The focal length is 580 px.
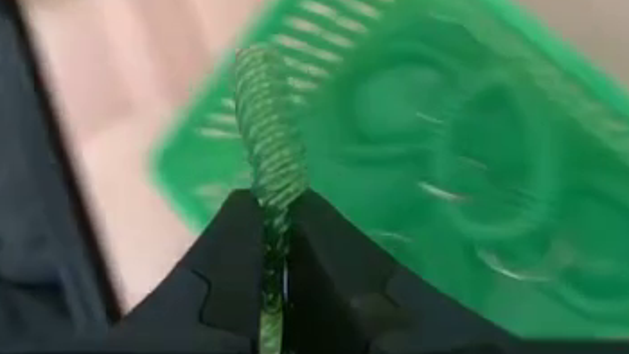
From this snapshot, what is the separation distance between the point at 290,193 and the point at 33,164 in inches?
8.70

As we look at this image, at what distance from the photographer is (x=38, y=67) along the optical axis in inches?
10.66

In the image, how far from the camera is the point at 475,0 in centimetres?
15.0

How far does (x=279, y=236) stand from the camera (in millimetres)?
95

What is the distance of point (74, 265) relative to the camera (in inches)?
10.75

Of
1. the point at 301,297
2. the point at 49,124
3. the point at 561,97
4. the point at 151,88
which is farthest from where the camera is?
the point at 49,124

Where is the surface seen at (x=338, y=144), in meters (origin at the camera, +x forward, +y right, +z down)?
(0.216, 0.008, -0.012)

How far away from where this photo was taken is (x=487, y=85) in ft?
0.646

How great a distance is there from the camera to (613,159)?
185mm

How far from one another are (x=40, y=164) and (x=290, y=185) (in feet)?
0.707

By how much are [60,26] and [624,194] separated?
238 mm

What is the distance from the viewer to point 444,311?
6.8cm

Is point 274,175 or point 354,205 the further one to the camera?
point 354,205

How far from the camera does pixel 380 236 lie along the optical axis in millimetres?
212

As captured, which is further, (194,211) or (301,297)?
(194,211)

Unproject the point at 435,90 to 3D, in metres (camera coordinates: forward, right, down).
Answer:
(0.203, 0.040, -0.029)

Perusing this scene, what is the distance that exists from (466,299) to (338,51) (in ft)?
0.301

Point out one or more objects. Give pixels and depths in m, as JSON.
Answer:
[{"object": "green tray", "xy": [491, 200], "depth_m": 0.201}, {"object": "light green spring keychain", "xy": [268, 137], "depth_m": 0.107}]
